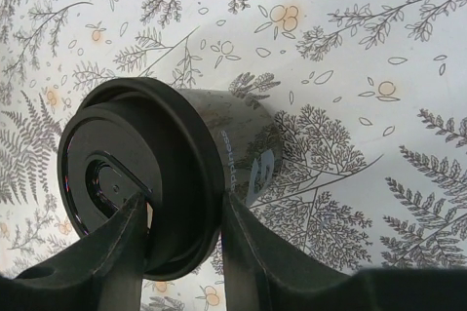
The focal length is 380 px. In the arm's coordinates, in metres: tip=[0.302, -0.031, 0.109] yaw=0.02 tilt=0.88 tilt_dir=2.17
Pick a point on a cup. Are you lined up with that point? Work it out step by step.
Cup: pixel (182, 146)
Spot straight below the gripper: (185, 202)
Error right in the picture ≈ 0.002 m
Error up in the picture ≈ 0.023 m
Picture right, in the arm's axes = (cos(yaw), sin(yaw)) = (cos(0.02), sin(0.02)) = (1.000, 0.020)
Picture up, in the arm's axes = (-sin(yaw), cos(yaw)) = (-0.020, 1.000)
Move = error right × picture right + error up × picture up = 0.002 × (1.000, 0.020) + 0.023 × (-0.020, 1.000) = (0.002, 0.023) m
Goal = tip + move = (0.302, -0.031) + (0.002, 0.023) = (0.304, -0.008) m
Distance to move = √(0.002² + 0.023²) = 0.023 m
Lined up (within 0.02 m)? 0.023 ≥ 0.02, so no
